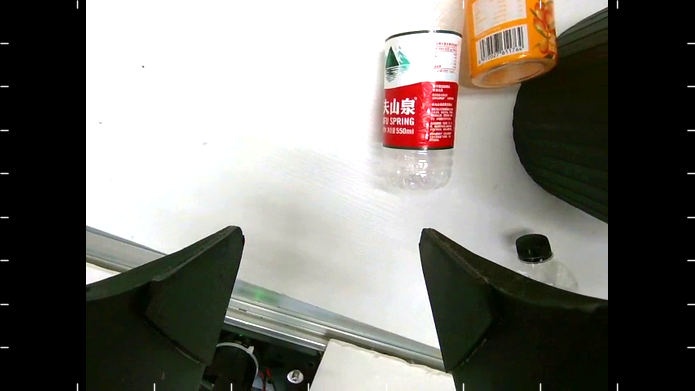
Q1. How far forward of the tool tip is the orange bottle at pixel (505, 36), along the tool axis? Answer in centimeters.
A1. 15.9 cm

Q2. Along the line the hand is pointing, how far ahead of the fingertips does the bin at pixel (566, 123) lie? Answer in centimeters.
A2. 11.0 cm

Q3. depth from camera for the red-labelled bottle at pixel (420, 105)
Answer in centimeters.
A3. 25.3 cm

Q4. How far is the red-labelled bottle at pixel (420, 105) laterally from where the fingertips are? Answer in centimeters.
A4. 6.8 cm right

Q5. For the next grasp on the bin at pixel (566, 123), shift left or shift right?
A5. Right

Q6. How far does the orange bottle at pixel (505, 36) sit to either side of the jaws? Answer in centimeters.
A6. 12.5 cm right

